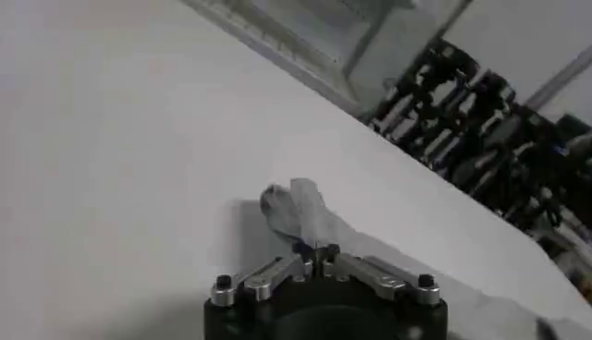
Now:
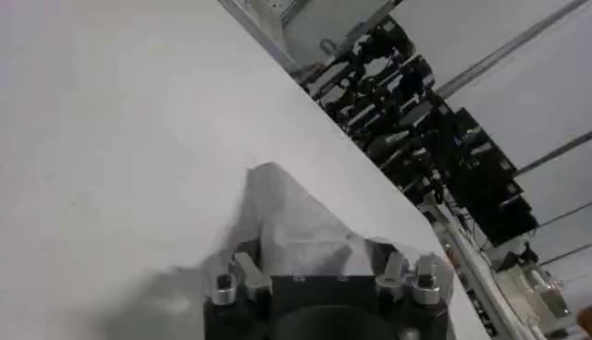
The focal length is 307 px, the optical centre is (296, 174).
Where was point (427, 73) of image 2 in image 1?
[503, 86]
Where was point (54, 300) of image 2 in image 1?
[189, 256]
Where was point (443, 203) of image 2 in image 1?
[563, 225]
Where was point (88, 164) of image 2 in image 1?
[201, 185]
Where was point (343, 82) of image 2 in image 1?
[411, 114]
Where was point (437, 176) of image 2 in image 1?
[549, 195]
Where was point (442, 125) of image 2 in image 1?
[537, 136]
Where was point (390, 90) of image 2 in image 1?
[465, 111]
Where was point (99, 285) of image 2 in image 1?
[212, 253]
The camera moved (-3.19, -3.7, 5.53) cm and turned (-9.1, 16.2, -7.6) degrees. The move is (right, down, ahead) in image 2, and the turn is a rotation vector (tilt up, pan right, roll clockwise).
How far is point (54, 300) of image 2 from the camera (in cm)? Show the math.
Match in image 1: (189, 256)
Lens distortion: small
Corrected for the turn = (189, 256) rotated by (9.1, -16.2, 7.6) degrees = (74, 191)
Shift in y = 191 − 300 = -109 px
Pixels from centre = 191 − 174 = 17 px
Depth = (focal length × move down − pixels from centre × move ahead) ÷ shift = (307 × (-3.7) − 17 × 5.53) ÷ (-109) = (-1135.9 − 94.01) ÷ (-109) = -1229.91 ÷ (-109) = 11.3 cm
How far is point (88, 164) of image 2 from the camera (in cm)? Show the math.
Match in image 1: (201, 185)
Lens distortion: small
Corrected for the turn = (201, 185) rotated by (9.1, -16.2, 7.6) degrees = (95, 113)
Shift in y = 113 − 164 = -51 px
Pixels from centre = 113 − 174 = -61 px
Depth = (focal length × move down − pixels from centre × move ahead) ÷ shift = (307 × (-3.7) − (-61) × 5.53) ÷ (-51) = (-1135.9 − (-337.33)) ÷ (-51) = -798.57 ÷ (-51) = 15.7 cm
